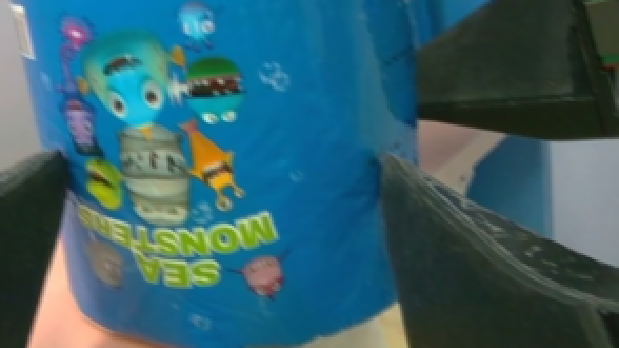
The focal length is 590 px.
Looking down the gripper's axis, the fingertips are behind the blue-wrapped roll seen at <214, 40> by 0.9cm.
